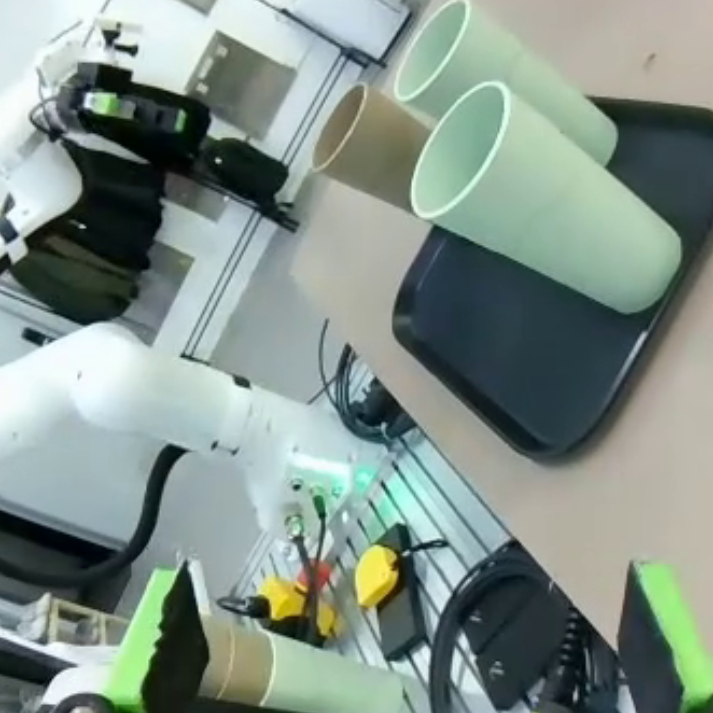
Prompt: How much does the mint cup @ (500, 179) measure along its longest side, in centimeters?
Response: ~17.1 centimeters

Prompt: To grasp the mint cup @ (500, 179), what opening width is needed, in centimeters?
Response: ~7.4 centimeters

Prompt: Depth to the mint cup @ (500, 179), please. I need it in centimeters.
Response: ~39.4 centimeters

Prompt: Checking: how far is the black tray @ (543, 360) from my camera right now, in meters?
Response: ~0.553 meters

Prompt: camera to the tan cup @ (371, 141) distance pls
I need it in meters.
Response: ~0.601 meters

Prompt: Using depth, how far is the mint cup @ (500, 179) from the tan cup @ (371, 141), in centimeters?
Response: ~23.4 centimeters

